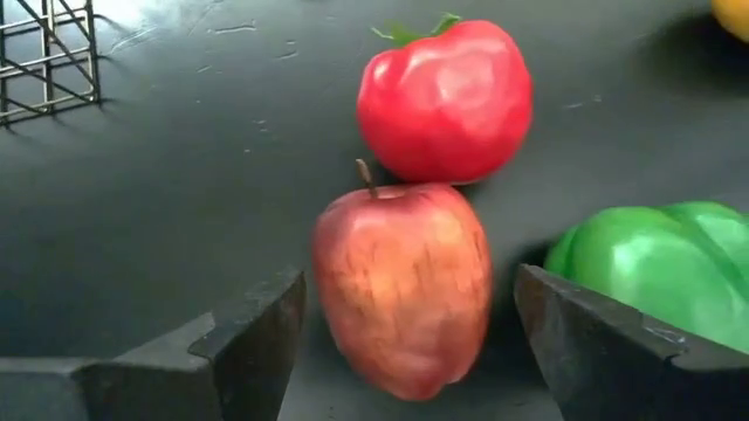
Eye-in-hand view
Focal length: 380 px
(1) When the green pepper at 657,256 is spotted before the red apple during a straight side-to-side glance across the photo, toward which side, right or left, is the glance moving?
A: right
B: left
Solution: B
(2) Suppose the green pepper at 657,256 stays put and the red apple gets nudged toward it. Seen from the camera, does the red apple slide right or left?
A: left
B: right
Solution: B
